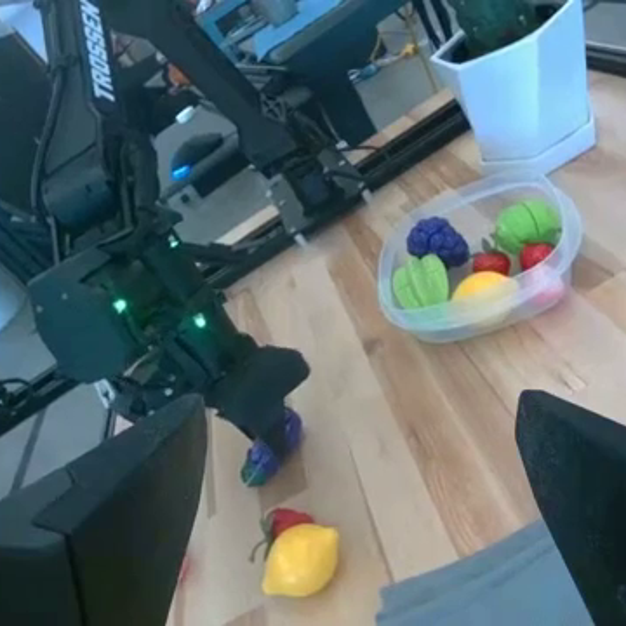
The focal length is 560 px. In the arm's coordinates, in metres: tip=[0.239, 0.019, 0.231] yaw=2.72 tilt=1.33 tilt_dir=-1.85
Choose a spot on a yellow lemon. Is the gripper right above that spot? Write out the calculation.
Yellow lemon: pixel (301, 562)
Spot straight below the gripper: below the picture
Offset right in the picture ≈ -0.141 m
Offset up in the picture ≈ 0.118 m
Picture right, in the arm's axes = (cos(yaw), sin(yaw)) = (cos(2.72), sin(2.72)) = (-0.912, 0.409)
Picture up, in the arm's axes = (-sin(yaw), cos(yaw)) = (-0.409, -0.912)
Move = offset right × picture right + offset up × picture up = -0.141 × (-0.912, 0.409) + 0.118 × (-0.409, -0.912) = (0.080, -0.165) m
Goal = tip + move = (0.239, 0.019) + (0.080, -0.165) = (0.319, -0.146) m
Length of the move = √(0.080² + (-0.165)²) = 0.183 m
Lined up (within 0.02 m)? 0.183 ≥ 0.02, so no
